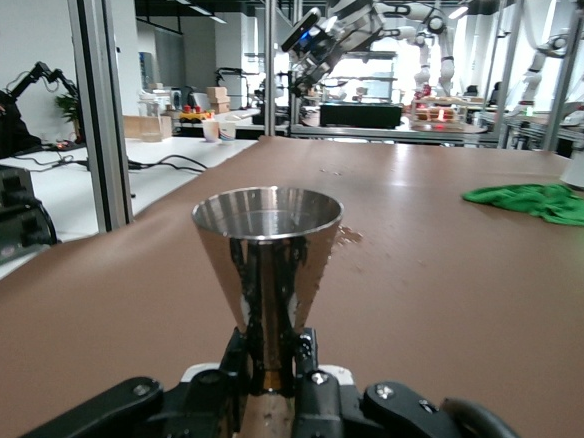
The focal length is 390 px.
> From where the camera stands, is the point at (387, 172) or the point at (25, 142) closer?
The point at (387, 172).
> what depth is the point at (550, 268) at
527 millimeters.
> what depth is the point at (404, 323) at
398 millimeters.
